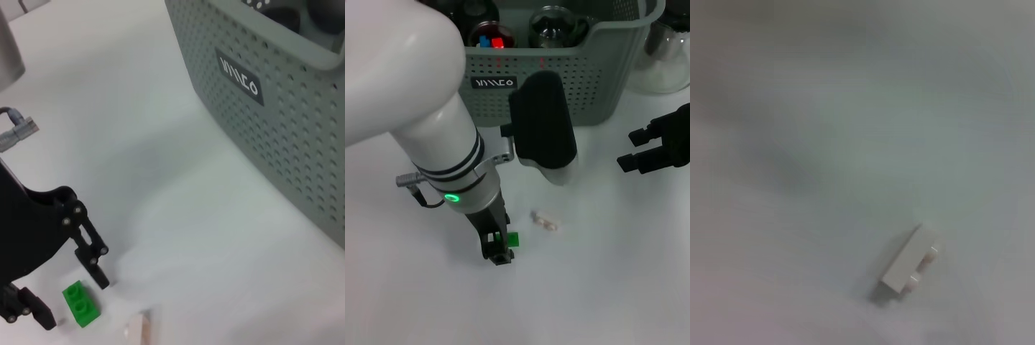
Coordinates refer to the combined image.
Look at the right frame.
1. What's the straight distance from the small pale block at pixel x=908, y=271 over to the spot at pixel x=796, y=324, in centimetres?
The spot at pixel x=796, y=324 lies at a distance from the small pale block at pixel x=908, y=271 of about 5.5 centimetres.
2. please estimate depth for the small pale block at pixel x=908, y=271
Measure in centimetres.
Seen from the camera, the small pale block at pixel x=908, y=271 lies at a depth of 19.9 centimetres.
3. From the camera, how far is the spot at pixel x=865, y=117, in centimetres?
Along the camera's viewing axis, the spot at pixel x=865, y=117 is 22.0 centimetres out.
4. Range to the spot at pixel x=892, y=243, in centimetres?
Measured from the camera, the spot at pixel x=892, y=243 is 20.4 centimetres away.
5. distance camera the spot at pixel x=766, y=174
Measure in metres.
In camera coordinates, the spot at pixel x=766, y=174 has a depth of 0.212 metres.
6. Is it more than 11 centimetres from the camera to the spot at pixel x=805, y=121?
Yes
